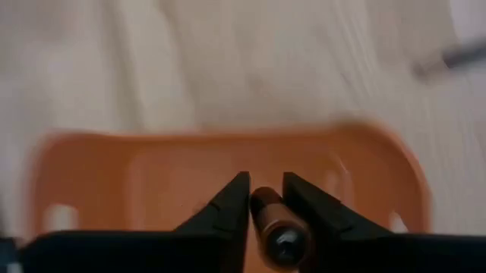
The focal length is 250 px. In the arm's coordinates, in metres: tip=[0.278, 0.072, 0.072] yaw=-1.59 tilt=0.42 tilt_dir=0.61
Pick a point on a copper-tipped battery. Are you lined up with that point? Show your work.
Copper-tipped battery: pixel (282, 230)
Going straight down, the gripper lands at: (268, 179)
Offset right in the image ≈ 0.010 m
Offset up in the image ≈ -0.007 m
Image right, in the arm's axes = (cos(yaw), sin(yaw)) = (cos(-1.59), sin(-1.59)) = (-0.019, -1.000)
Image up, in the arm's axes = (-sin(yaw), cos(yaw)) = (1.000, -0.019)
Move = offset right · image right + offset up · image up = 0.010 · (-0.019, -1.000) + (-0.007) · (1.000, -0.019) = (-0.007, -0.010) m
New position = tip + move = (0.278, 0.072) + (-0.007, -0.010) = (0.271, 0.062) m
Distance to move = √((-0.007)² + (-0.010)²) = 0.012 m
Lined up (within 0.02 m)? 0.012 < 0.02, so yes
